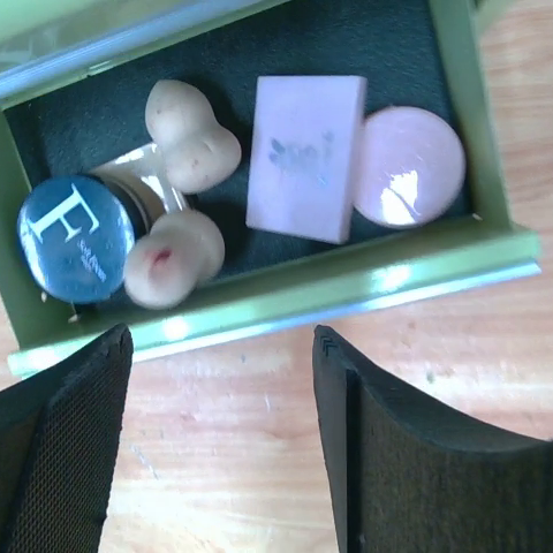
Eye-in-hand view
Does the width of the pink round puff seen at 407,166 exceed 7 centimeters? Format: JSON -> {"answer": false}
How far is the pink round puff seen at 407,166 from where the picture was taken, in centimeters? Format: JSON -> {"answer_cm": 22.5}
